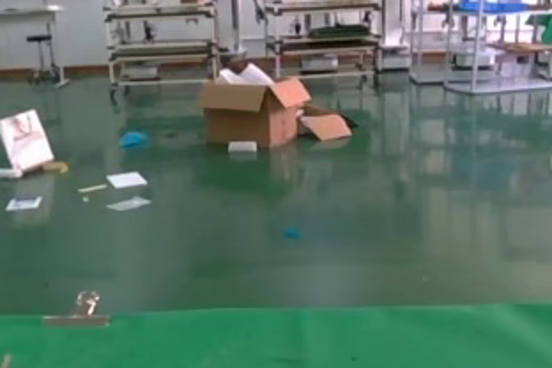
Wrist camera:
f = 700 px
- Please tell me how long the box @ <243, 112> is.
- 0.56 m
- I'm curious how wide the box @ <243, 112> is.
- 0.35 m
